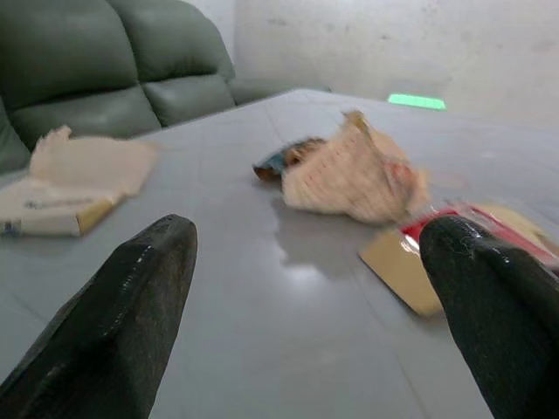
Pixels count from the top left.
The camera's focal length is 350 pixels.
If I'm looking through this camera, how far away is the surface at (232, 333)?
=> 192 mm
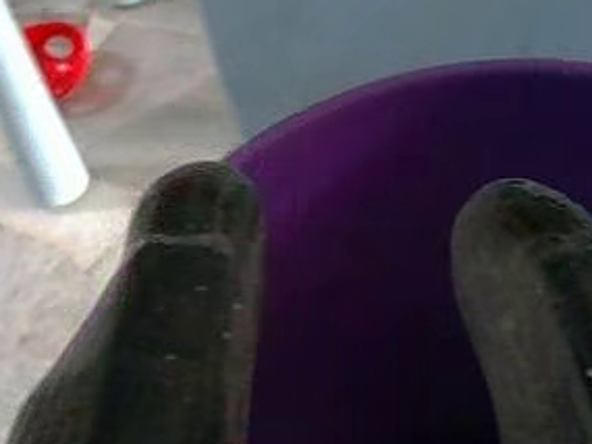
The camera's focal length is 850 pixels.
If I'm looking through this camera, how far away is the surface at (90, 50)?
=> 1319 mm
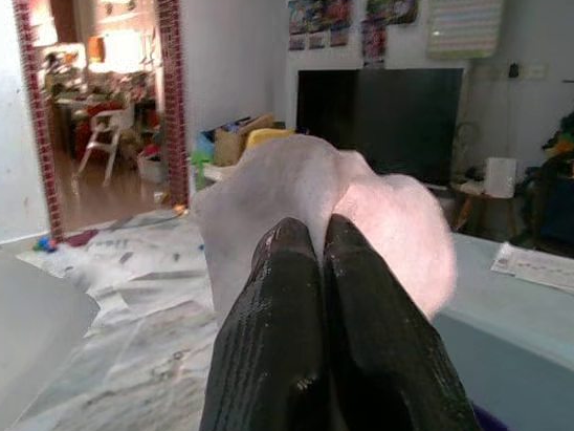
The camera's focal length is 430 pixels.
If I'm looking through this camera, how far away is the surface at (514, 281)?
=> 1128 mm
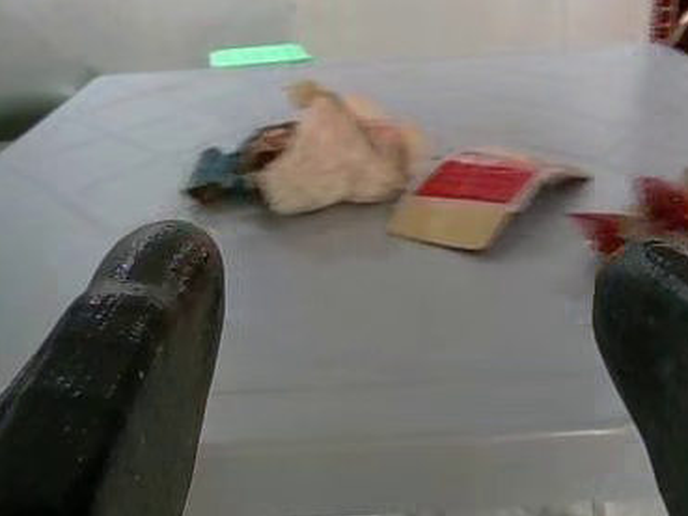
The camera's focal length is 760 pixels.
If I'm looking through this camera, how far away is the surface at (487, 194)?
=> 481 mm
